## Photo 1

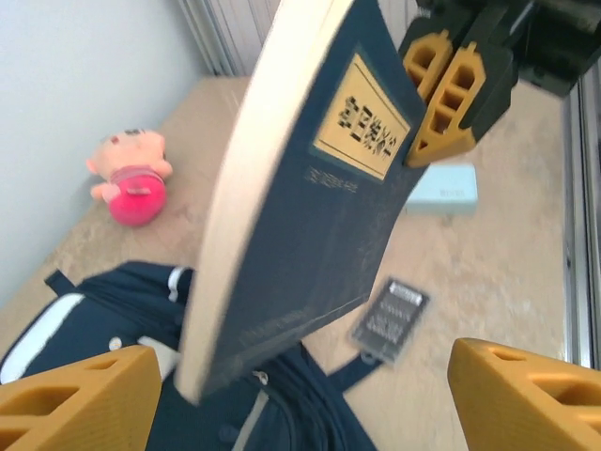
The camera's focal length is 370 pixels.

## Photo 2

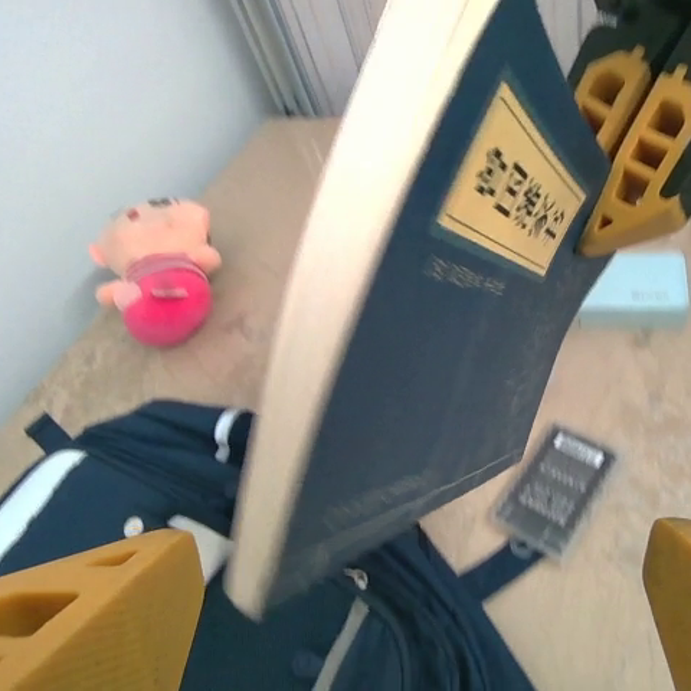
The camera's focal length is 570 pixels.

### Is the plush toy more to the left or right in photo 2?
left

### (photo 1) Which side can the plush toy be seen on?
left

